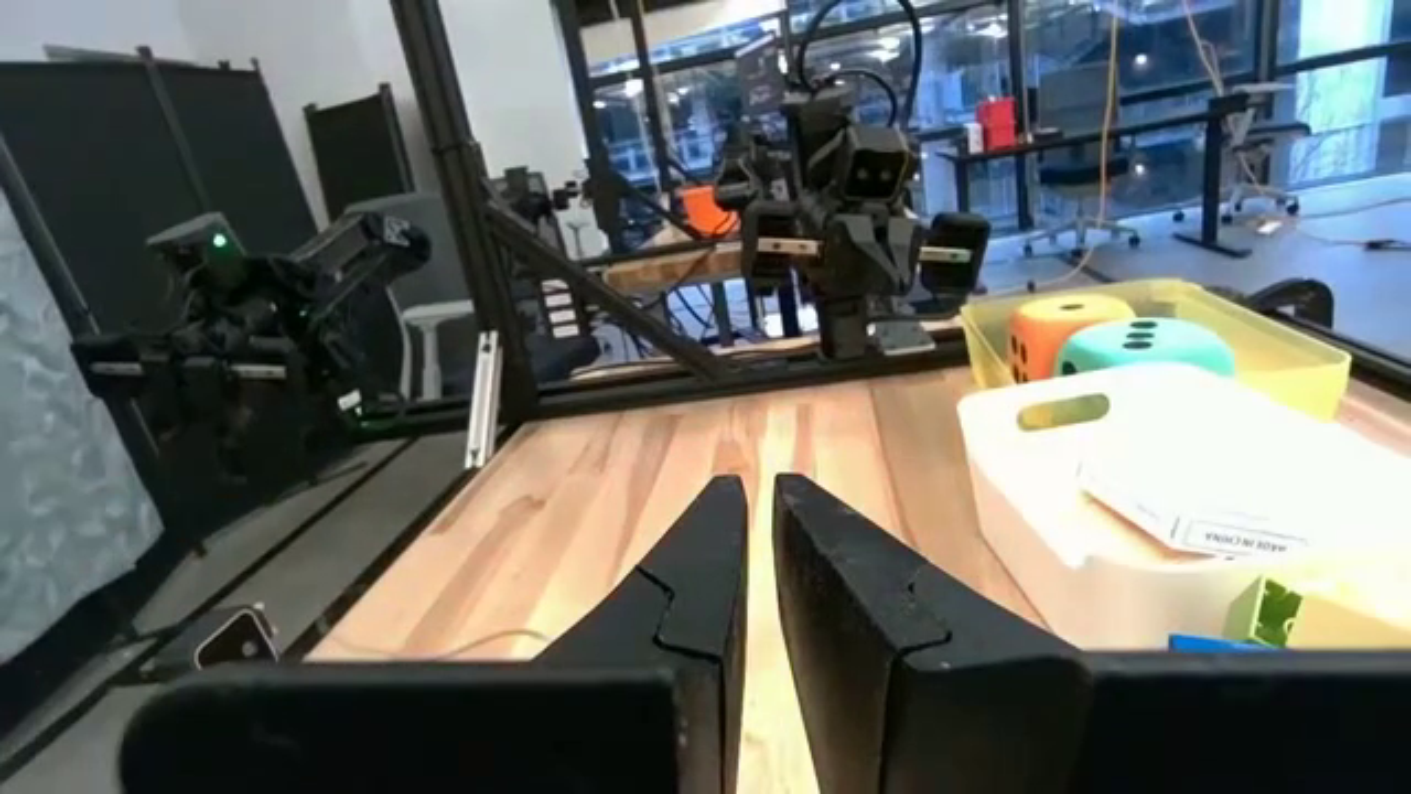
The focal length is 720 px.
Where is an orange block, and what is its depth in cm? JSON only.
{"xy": [1046, 320], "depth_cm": 54.2}
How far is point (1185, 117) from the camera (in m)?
4.01
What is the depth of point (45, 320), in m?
2.19
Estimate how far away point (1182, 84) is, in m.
4.27
